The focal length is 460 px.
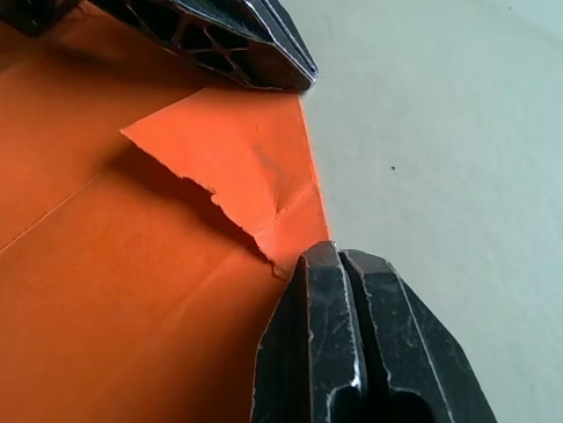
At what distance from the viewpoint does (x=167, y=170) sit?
0.115 metres

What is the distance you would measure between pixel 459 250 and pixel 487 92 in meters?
0.059

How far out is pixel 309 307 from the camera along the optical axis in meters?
0.069

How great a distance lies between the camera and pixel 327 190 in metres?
0.115

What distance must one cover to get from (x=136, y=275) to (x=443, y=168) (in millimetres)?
81

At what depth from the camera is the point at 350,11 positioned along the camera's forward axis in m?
0.157

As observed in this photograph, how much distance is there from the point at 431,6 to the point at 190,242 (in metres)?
0.123

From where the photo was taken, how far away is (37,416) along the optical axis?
85 millimetres

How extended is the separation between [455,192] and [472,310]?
0.032 metres

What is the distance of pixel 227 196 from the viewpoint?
0.108 m

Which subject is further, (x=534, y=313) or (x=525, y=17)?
(x=525, y=17)

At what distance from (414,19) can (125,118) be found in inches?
4.03

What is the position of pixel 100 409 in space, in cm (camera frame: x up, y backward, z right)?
(-3.7, -8.6, -3.4)

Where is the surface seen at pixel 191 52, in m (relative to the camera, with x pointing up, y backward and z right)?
(0.043, -0.125, -0.024)

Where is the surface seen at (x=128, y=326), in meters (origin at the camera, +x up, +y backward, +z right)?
(-0.024, -0.099, -0.033)

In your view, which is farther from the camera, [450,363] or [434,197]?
[434,197]

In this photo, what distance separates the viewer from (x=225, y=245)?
0.106 metres

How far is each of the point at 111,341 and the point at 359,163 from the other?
0.073 meters

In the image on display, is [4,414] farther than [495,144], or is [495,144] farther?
[495,144]

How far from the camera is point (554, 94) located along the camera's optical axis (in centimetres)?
13.3

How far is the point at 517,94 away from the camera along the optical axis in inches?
5.25

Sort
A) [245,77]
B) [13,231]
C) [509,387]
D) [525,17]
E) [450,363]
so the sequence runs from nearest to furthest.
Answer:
[450,363], [509,387], [13,231], [245,77], [525,17]

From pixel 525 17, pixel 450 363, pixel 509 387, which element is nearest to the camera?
pixel 450 363
